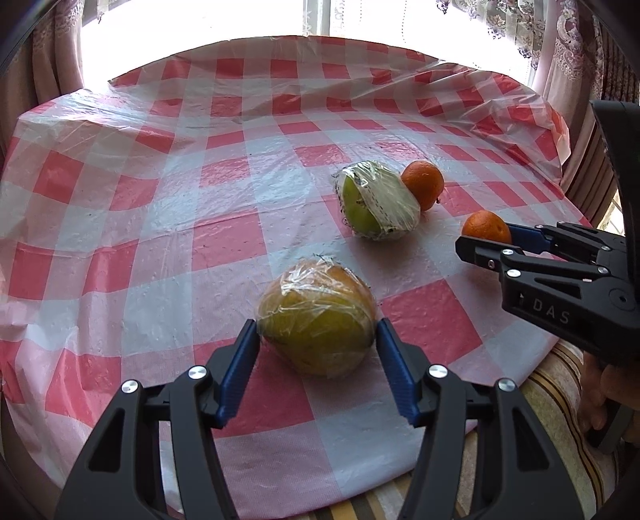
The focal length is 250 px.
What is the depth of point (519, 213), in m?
0.226
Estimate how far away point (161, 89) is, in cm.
30.4
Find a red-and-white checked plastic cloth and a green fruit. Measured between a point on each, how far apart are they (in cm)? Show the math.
Red-and-white checked plastic cloth: pixel (154, 203), depth ~ 21.3 cm
Green fruit: pixel (361, 219), depth ~ 15.5 cm
Difference in the image plane ~ 20.3 cm
Depth difference = 21.3 - 15.5 = 5.8 cm
Distance = sqrt(difference in the image plane**2 + depth difference**2) = sqrt(20.3**2 + 5.8**2) = 21.1 cm
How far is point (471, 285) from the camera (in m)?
0.157
